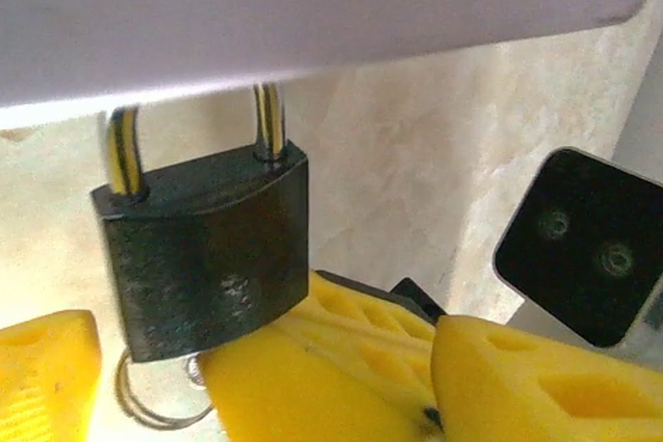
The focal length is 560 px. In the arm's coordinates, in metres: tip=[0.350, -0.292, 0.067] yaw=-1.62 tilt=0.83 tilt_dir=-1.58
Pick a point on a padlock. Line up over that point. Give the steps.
Padlock: pixel (209, 254)
Going straight down, the gripper lands at: (265, 341)
Error right in the picture ≈ -0.008 m
Error up in the picture ≈ 0.021 m
Picture right, in the arm's axes = (cos(yaw), sin(yaw)) = (cos(-1.62), sin(-1.62)) = (-0.049, -0.999)
Picture up, in the arm's axes = (-sin(yaw), cos(yaw)) = (0.999, -0.049)
Move = error right × picture right + error up × picture up = -0.008 × (-0.049, -0.999) + 0.021 × (0.999, -0.049) = (0.021, 0.007) m
Goal = tip + move = (0.350, -0.292) + (0.021, 0.007) = (0.371, -0.285) m
Distance to move = √(0.021² + 0.007²) = 0.022 m
Lined up to begin with (within 0.02 m)? 0.022 ≥ 0.02, so no
